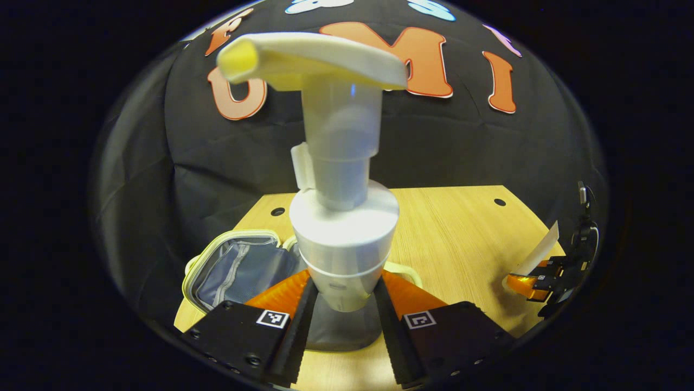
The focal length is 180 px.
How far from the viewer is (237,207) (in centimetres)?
75.2

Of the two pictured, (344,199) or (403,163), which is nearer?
(344,199)

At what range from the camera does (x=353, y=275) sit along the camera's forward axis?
84mm

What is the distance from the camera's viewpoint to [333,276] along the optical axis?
0.277 ft

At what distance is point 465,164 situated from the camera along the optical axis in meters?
0.517

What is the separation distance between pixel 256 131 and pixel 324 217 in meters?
0.589

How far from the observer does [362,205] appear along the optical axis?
0.258 feet

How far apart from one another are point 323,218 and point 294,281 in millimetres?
83

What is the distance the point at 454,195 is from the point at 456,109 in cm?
34.8

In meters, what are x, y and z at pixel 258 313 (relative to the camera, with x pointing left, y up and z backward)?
(0.047, -0.069, -0.064)

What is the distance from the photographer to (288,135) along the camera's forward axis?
1.683ft

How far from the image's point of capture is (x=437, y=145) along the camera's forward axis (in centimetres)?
47.8

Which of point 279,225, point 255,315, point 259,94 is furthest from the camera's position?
point 279,225

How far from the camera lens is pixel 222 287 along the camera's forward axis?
27.9cm

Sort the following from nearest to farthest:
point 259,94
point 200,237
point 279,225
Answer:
point 259,94 < point 279,225 < point 200,237

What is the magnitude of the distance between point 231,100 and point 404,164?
65.8 cm

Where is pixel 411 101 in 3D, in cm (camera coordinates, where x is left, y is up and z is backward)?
(-18.7, 32.1, -40.2)

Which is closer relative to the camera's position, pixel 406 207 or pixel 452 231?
pixel 452 231

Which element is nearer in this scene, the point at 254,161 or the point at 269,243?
the point at 269,243

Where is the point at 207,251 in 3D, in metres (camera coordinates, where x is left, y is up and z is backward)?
(0.384, -0.162, -0.342)

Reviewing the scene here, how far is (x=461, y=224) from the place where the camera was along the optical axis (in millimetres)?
434

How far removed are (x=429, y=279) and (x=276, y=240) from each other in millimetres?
376

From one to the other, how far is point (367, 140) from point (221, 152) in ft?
2.412
